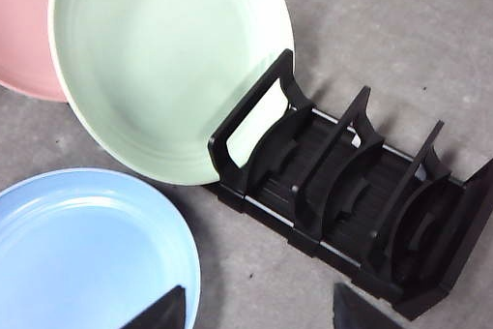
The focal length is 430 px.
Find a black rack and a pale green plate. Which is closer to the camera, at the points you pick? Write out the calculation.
Black rack: pixel (383, 214), depth ≈ 27.1 cm
Pale green plate: pixel (159, 44), depth ≈ 32.5 cm
Compare the depths: 27.1 < 32.5
Answer: black rack
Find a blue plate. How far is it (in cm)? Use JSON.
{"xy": [72, 251], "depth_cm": 34.4}
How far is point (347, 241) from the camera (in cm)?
33.6
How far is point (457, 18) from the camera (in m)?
0.443
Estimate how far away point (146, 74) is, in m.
0.321
